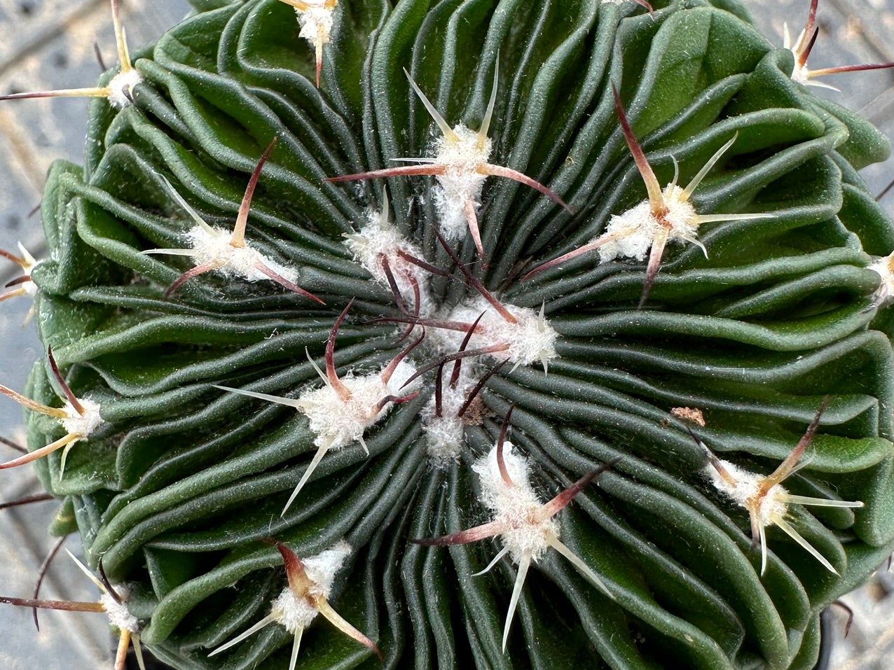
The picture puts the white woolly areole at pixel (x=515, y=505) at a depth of 14.1 cm.
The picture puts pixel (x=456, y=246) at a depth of 15.4 cm.
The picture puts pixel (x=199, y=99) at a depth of 15.6 cm.
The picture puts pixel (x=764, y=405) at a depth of 14.7 cm.
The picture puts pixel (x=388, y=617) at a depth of 15.3 cm.
